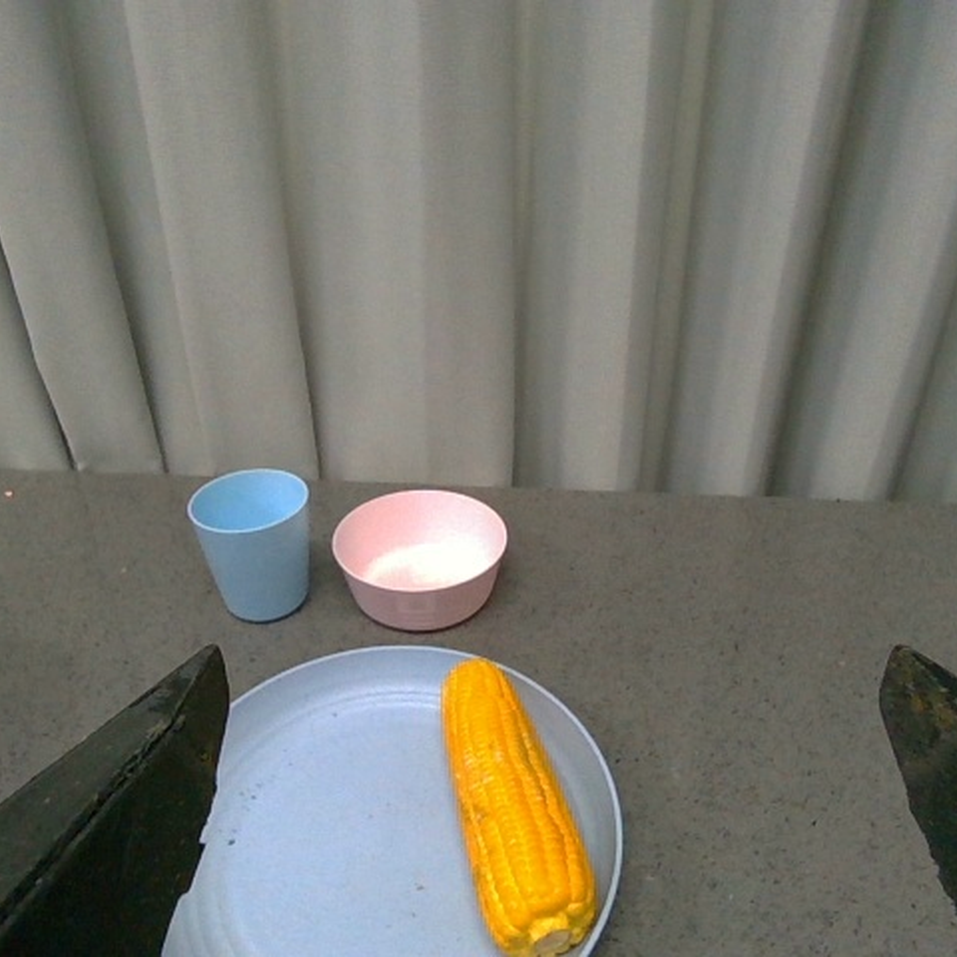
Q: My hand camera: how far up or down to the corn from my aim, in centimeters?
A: down by 23.0
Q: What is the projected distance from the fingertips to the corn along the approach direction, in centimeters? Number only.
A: 13.4
